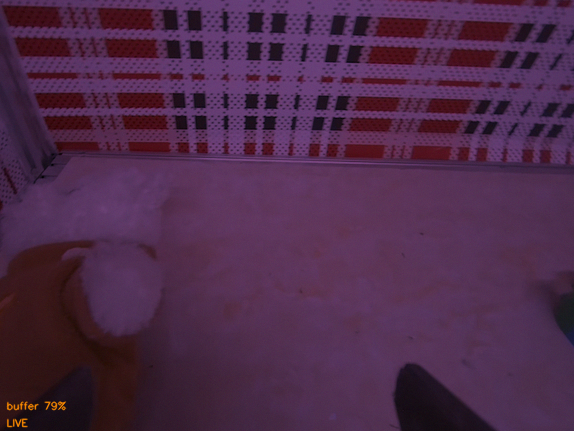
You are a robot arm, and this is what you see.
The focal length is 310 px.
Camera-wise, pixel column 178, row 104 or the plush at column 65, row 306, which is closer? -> The plush at column 65, row 306.
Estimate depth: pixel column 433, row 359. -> Around 11.2 in.
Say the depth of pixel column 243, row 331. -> Around 10.9 in.
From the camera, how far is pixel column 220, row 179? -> Around 17.1 in.
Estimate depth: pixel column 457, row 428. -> Around 3.1 in.
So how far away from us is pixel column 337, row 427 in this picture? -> Around 9.3 in.
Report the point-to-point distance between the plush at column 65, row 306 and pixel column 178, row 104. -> Around 14.6 in.
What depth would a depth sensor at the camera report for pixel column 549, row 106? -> Around 21.9 in.
